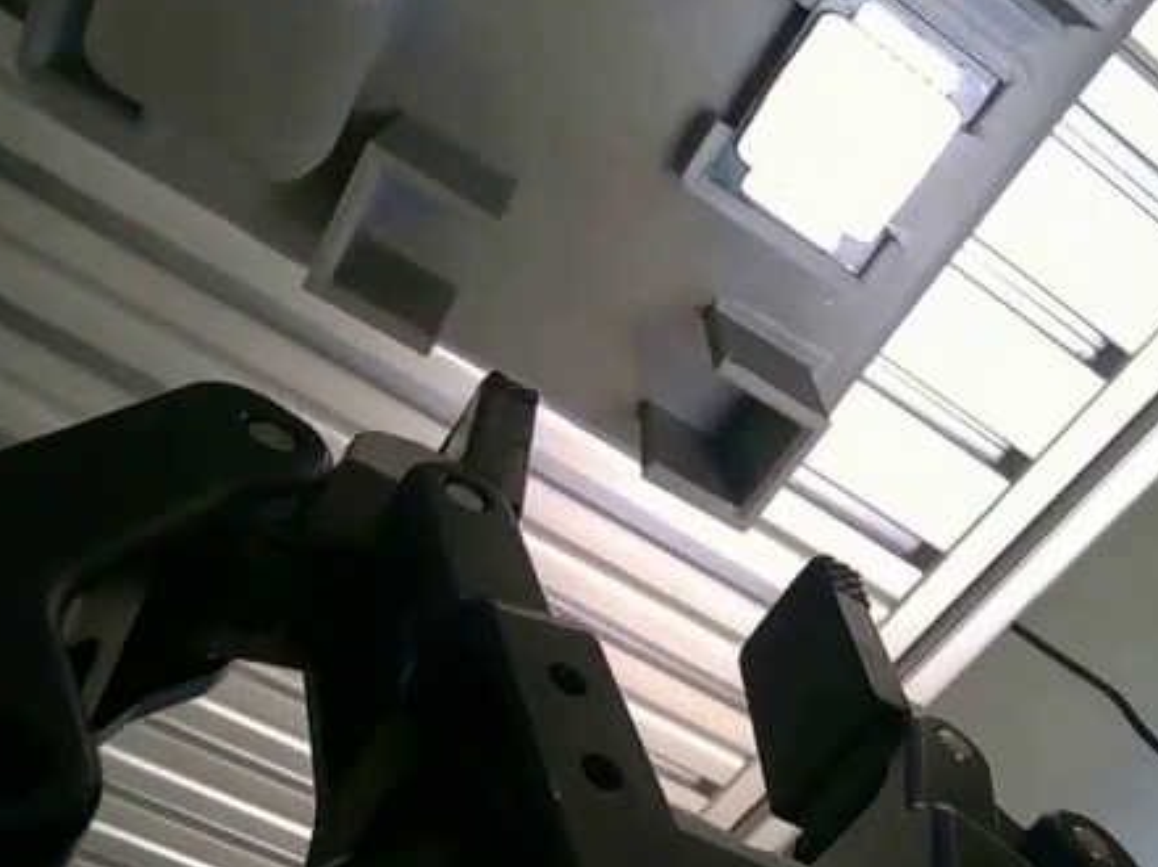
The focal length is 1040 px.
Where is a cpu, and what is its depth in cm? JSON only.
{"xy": [852, 106], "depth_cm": 24.0}
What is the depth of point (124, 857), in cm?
40.1
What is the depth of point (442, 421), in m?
0.306
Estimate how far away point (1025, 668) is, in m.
1.415
